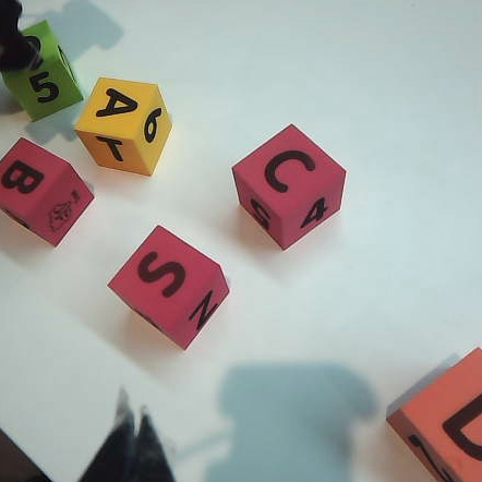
### Sliding the green cube at pixel (46, 88) away from the block at pixel (288, 180)? Push it left or right, as the camera sees it?
left

### Does the block at pixel (288, 180) sit sideways between the green cube at pixel (46, 88) and the image's left edge?
no

